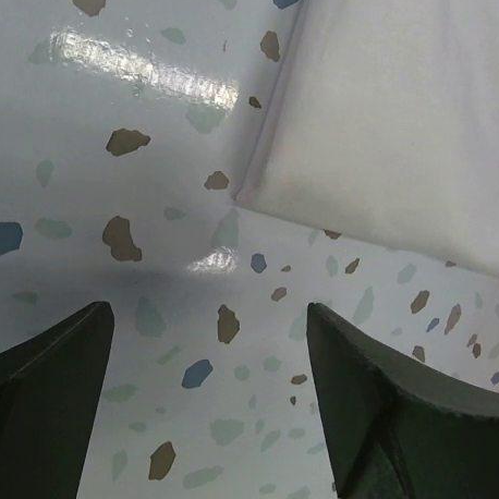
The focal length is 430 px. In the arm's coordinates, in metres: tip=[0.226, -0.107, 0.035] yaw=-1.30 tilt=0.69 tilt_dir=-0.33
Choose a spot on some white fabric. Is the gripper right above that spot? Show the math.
White fabric: at (416, 134)
Going straight down, the gripper lands at: (180, 283)
Offset right in the picture: about 0.092 m
Offset up in the picture: about 0.059 m
Picture right, in the arm's axes = (cos(yaw), sin(yaw)) = (cos(-1.30), sin(-1.30)) = (0.267, -0.964)
Picture up, in the arm's axes = (-sin(yaw), cos(yaw)) = (0.964, 0.267)
Move = offset right * picture right + offset up * picture up = 0.092 * (0.267, -0.964) + 0.059 * (0.964, 0.267) = (0.081, -0.073) m
Goal = tip + move = (0.226, -0.107) + (0.081, -0.073) = (0.307, -0.180) m
Distance to move = sqrt(0.081^2 + (-0.073)^2) = 0.109 m
Lined up (within 0.02 m)? 0.109 >= 0.02, so no
